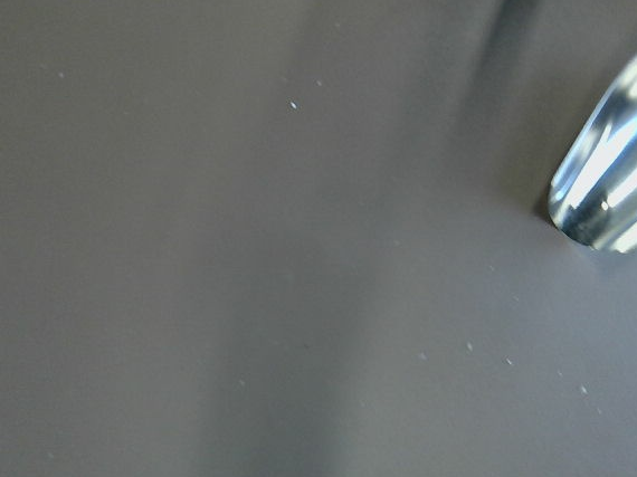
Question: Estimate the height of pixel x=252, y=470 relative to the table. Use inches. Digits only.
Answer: 0.0

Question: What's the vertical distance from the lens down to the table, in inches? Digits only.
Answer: 13.8

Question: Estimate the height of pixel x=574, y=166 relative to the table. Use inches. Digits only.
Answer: 1.0

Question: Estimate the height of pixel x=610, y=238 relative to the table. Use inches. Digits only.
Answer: 0.6

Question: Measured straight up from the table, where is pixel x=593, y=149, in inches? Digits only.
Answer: 1.1

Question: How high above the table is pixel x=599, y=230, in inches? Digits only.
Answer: 0.6

